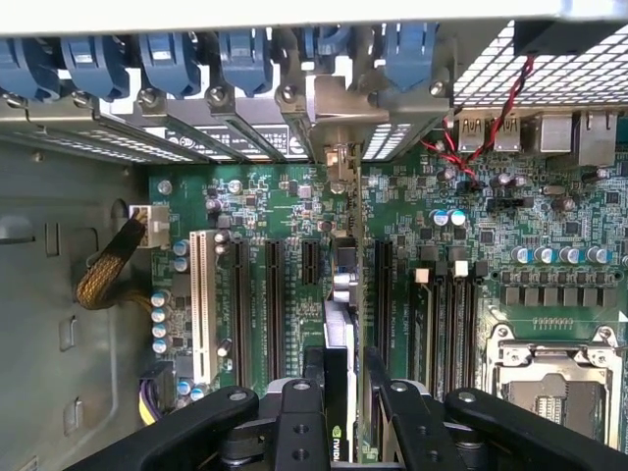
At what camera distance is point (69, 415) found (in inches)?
6.70

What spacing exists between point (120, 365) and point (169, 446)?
5.76 inches

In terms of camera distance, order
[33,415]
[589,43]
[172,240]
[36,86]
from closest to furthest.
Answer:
[589,43] < [36,86] < [33,415] < [172,240]

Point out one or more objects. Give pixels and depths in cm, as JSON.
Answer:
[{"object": "gpu", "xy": [341, 324], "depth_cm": 16.4}]

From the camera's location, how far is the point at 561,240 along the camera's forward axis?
0.211m

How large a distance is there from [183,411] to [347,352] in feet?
0.227

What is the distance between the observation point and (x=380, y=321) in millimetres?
218

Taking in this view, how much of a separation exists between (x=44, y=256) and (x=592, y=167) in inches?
9.95

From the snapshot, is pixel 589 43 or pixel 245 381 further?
pixel 245 381

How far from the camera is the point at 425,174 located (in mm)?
212

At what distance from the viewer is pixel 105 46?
0.096m

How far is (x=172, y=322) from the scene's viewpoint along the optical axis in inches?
8.87

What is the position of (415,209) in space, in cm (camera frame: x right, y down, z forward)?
(5.6, -1.7, 21.4)

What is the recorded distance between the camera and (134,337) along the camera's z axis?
0.220 meters

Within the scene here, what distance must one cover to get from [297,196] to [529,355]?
15.6 cm

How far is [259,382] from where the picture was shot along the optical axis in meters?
0.226

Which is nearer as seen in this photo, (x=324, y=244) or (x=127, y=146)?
(x=127, y=146)

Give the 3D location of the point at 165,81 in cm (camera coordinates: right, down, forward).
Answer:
(-3.8, -4.1, 9.9)
